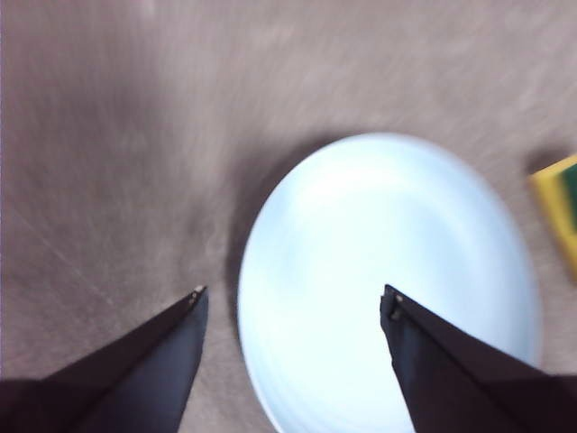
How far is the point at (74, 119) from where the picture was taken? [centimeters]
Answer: That's 22.6 cm.
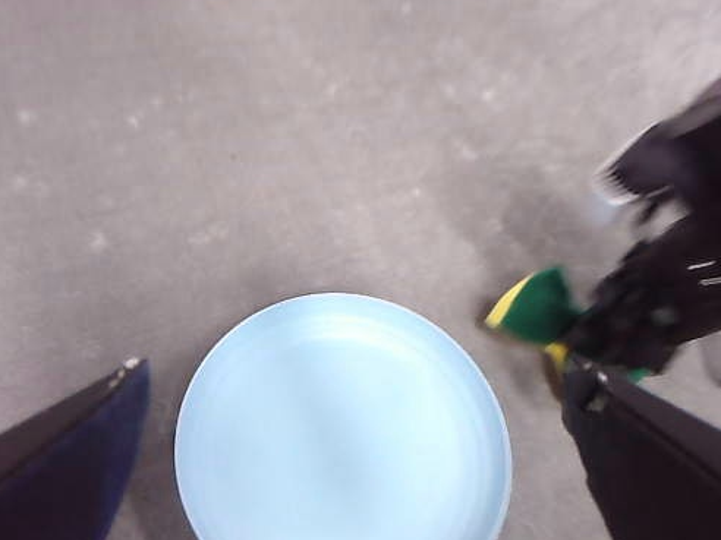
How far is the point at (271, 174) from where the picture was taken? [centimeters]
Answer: That's 54.4 cm.
